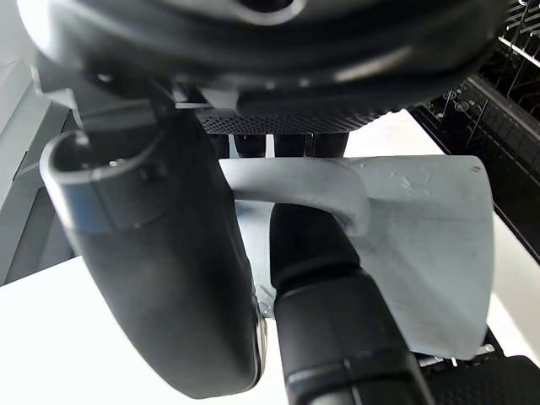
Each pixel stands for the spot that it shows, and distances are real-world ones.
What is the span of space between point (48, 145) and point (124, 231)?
0.070ft

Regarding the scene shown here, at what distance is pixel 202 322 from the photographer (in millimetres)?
62

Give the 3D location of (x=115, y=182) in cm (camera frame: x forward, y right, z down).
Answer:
(4.5, -2.8, -0.4)

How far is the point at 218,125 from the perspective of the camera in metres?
0.07

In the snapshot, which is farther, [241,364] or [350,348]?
[241,364]

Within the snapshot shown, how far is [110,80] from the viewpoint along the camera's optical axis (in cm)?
4.5

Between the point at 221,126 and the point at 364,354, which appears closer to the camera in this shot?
the point at 364,354

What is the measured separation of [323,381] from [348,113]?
0.06 metres

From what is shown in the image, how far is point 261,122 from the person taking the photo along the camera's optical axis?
0.07m

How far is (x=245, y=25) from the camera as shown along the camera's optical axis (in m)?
0.04

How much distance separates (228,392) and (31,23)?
0.10 meters

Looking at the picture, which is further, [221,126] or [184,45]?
[221,126]

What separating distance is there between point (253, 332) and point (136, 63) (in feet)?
0.24

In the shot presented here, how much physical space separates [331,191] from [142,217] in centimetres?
4.6

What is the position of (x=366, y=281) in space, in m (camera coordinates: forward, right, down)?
(0.060, 0.022, 0.018)

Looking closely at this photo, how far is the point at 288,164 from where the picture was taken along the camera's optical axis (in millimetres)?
74

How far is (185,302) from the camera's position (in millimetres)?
58

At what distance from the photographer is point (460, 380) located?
0.437 ft

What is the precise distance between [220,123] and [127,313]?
0.05m

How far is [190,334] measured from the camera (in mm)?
63

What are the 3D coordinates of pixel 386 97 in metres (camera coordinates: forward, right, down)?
(0.052, 0.023, -0.022)
